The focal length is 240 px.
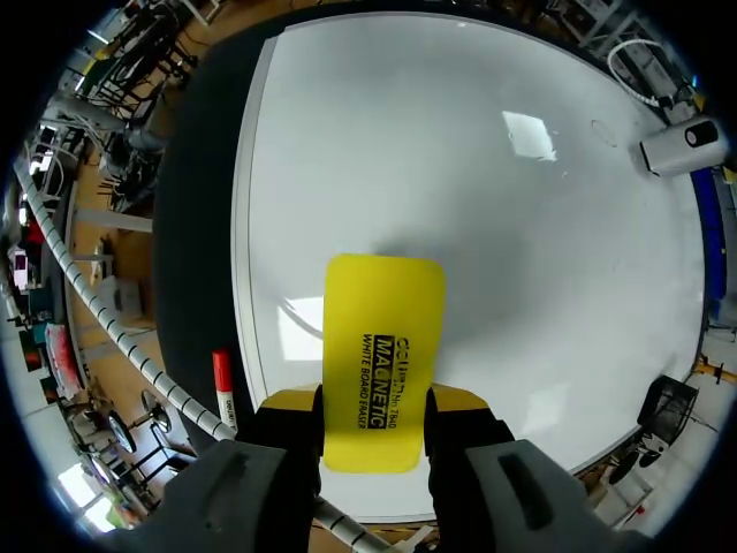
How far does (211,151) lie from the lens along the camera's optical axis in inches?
6.60

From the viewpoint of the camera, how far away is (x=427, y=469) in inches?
6.41

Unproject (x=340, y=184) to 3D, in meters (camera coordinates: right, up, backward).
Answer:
(-0.024, 0.068, -0.160)

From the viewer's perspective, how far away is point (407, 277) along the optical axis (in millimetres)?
91

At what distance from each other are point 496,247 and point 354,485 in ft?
0.79

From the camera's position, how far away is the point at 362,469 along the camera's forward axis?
9.0 centimetres

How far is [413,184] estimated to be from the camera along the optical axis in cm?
15.7

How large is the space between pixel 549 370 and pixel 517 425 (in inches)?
2.22

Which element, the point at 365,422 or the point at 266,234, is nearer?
the point at 365,422

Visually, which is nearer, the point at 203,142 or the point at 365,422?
the point at 365,422

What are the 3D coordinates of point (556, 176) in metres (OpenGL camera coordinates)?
(0.156, 0.090, -0.150)

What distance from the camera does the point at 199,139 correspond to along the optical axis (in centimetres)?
16.8

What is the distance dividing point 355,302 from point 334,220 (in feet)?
0.29

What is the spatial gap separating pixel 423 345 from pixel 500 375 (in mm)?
113

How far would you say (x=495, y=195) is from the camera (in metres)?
0.15

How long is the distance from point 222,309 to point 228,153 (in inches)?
5.40

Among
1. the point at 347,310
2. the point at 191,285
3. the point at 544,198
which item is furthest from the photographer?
the point at 191,285

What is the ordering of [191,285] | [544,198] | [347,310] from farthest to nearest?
1. [191,285]
2. [544,198]
3. [347,310]

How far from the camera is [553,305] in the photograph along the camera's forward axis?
0.15 metres

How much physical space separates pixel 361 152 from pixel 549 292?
0.18 meters

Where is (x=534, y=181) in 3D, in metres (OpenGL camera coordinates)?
(0.129, 0.081, -0.152)

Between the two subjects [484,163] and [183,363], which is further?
[183,363]

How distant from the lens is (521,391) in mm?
158
